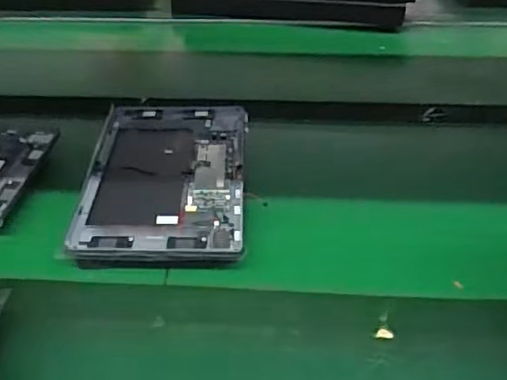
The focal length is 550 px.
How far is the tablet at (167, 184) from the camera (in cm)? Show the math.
Endpoints: (65, 236), (243, 235)
Physical size ≈ 19.9 cm
Size in the image = sqrt((243 - 65)^2 + (236 - 235)^2) = 178 px
Depth = focal length * physical size / size in the image = 550 * 19.9 / 178 = 61.5 cm
